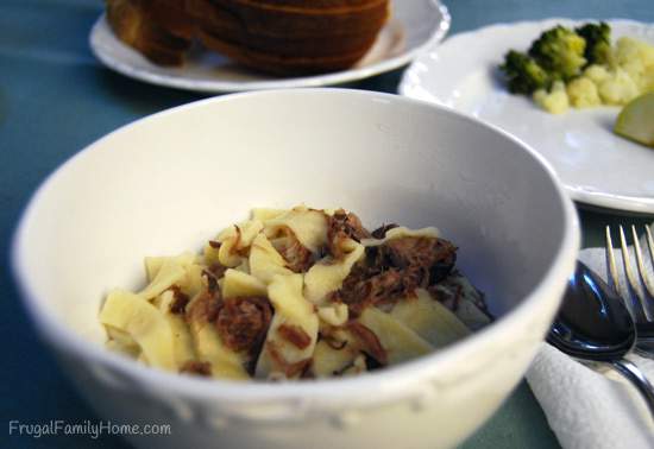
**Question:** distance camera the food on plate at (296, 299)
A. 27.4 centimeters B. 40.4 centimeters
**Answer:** A. 27.4 centimeters

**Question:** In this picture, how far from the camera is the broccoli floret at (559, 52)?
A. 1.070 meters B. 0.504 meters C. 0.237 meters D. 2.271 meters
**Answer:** B. 0.504 meters

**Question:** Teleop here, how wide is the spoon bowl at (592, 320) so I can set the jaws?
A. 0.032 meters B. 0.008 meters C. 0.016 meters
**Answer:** A. 0.032 meters

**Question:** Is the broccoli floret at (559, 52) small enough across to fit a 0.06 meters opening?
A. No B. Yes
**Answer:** B. Yes

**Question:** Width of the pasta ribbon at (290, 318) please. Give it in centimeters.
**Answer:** 1.3 centimeters.

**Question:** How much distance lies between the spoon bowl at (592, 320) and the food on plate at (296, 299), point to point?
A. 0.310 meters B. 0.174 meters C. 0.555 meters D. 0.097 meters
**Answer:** D. 0.097 meters

